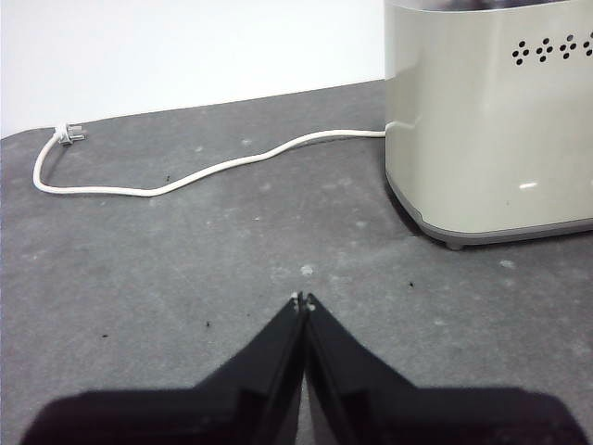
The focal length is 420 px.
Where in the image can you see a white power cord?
(189, 179)

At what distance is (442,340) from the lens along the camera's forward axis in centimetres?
25.5

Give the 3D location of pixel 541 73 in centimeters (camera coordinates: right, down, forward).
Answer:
(13.4, -8.4, 23.8)

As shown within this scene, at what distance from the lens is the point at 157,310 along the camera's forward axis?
12.10 inches

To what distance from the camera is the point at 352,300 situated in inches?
11.48

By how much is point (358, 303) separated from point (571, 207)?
0.530ft

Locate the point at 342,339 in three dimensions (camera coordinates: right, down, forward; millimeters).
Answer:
(9, 27, 99)

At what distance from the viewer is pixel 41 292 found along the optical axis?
1.118 ft

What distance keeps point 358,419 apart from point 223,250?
1.006 ft

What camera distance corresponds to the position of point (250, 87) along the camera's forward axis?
28.36 inches

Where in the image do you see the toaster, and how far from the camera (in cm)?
[490,120], 25.4 cm

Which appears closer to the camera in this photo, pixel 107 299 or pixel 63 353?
pixel 63 353

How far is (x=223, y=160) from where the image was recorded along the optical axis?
20.34 inches

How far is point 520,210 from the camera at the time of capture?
29.0cm

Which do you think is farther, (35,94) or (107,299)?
(35,94)

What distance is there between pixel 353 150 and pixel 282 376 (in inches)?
16.97

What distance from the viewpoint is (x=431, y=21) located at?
0.812ft

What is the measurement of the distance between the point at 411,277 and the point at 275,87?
0.519 metres

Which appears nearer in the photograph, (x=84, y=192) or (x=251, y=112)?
(x=84, y=192)
